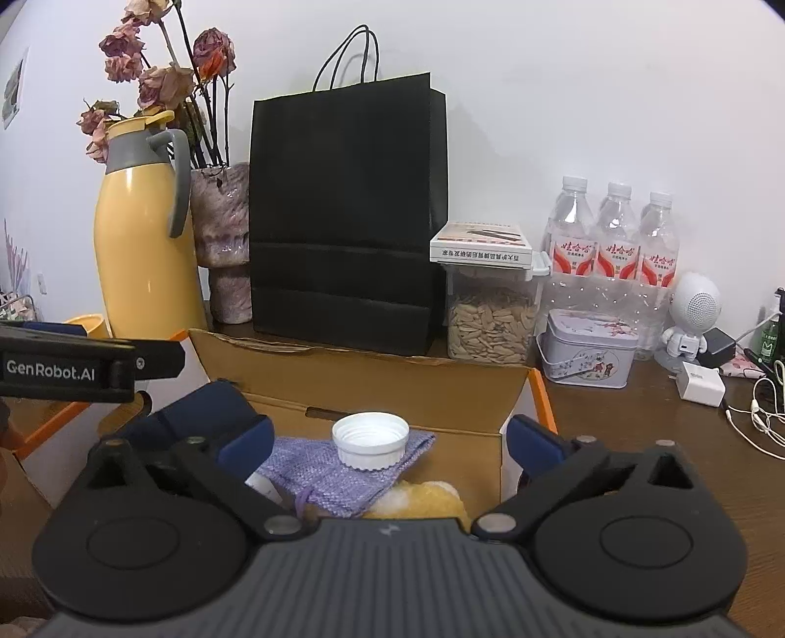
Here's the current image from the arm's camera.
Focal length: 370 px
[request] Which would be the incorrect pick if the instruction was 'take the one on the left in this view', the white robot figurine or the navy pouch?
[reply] the white robot figurine
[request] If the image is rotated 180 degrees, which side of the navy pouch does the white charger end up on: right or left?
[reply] left
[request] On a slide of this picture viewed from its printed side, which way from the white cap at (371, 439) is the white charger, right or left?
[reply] right
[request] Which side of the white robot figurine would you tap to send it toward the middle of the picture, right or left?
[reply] right
